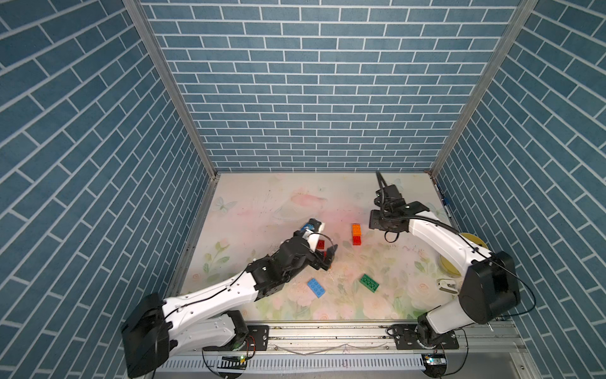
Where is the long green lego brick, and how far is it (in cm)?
(373, 285), 85.1 cm
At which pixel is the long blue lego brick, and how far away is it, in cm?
(313, 284), 85.3 cm
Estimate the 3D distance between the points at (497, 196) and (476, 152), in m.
0.212
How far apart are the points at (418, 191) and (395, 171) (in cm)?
16.7
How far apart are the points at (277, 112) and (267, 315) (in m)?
0.793
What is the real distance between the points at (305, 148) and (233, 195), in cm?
42.2
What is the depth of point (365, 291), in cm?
85.6
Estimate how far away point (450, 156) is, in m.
1.143
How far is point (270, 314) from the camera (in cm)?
80.3
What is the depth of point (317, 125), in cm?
104.6
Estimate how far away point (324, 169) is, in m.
1.259
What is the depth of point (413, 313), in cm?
80.8
